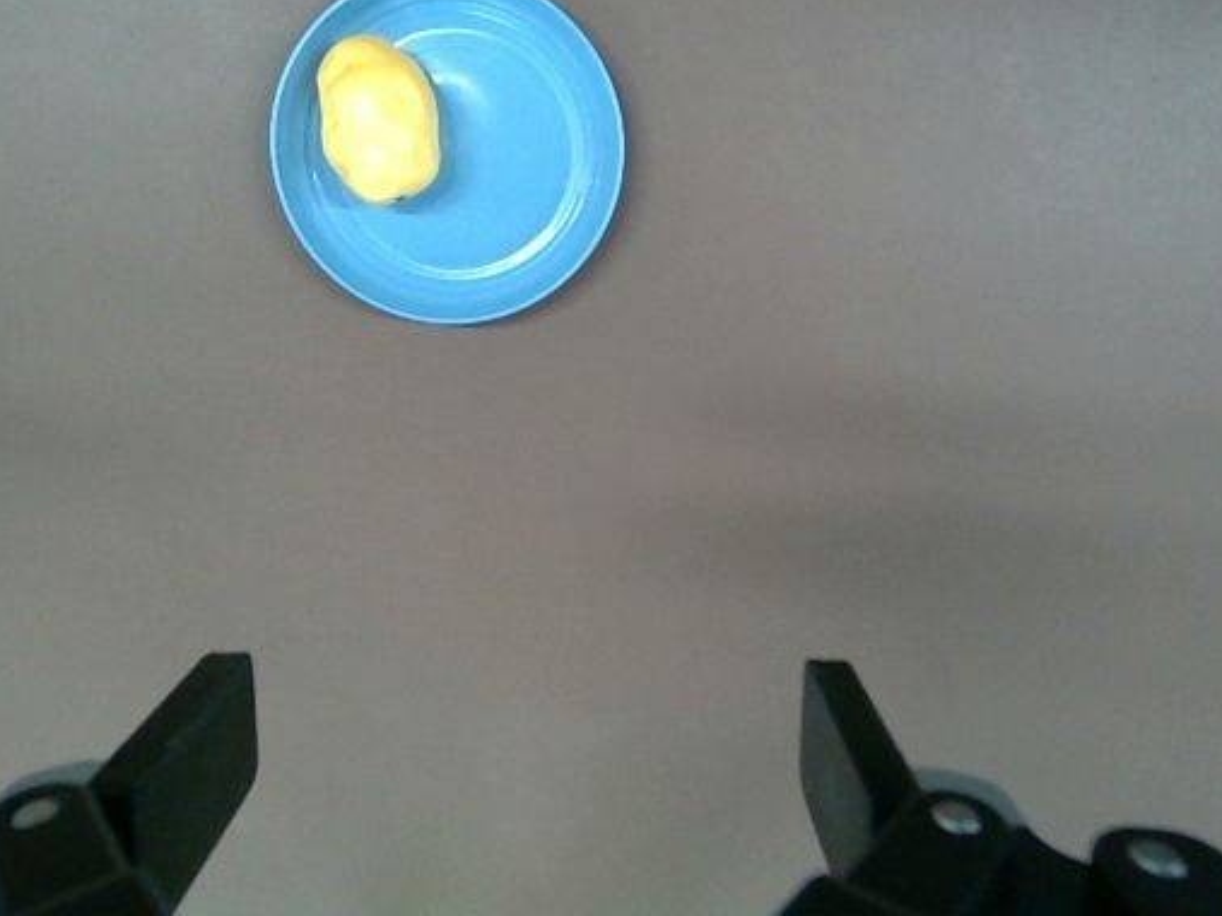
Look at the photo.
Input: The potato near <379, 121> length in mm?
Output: 92 millimetres.
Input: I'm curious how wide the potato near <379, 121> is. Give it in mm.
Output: 63 millimetres.
